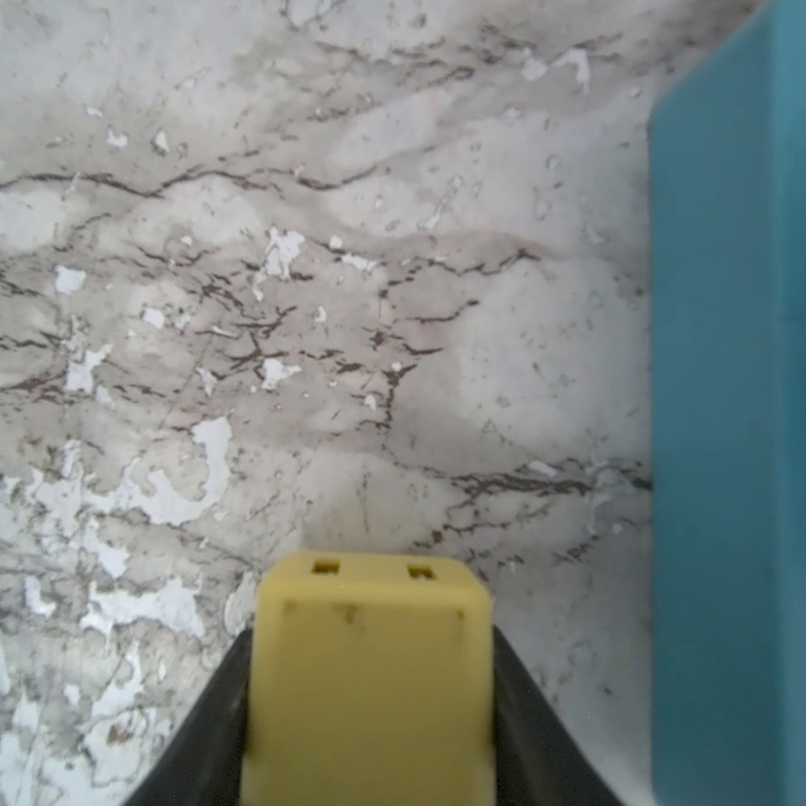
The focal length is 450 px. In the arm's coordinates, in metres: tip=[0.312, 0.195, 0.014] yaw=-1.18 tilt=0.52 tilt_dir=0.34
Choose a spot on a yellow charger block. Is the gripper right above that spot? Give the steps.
Yellow charger block: at (369, 717)
Spot straight below the gripper: (359, 657)
Error right in the image ≈ 0.001 m
Error up in the image ≈ 0.003 m
Image right, in the arm's axes = (cos(yaw), sin(yaw)) = (cos(-1.18), sin(-1.18)) = (0.381, -0.925)
Image up, in the arm's axes = (-sin(yaw), cos(yaw)) = (0.925, 0.381)
Move = error right * image right + error up * image up = 0.001 * (0.381, -0.925) + 0.003 * (0.925, 0.381) = (0.003, 0.000) m
Target = tip + move = (0.312, 0.195) + (0.003, 0.000) = (0.315, 0.195) m
Distance to move = sqrt(0.003^2 + 0.000^2) = 0.003 m
Lined up (within 0.02 m)? 0.003 < 0.02, so yes
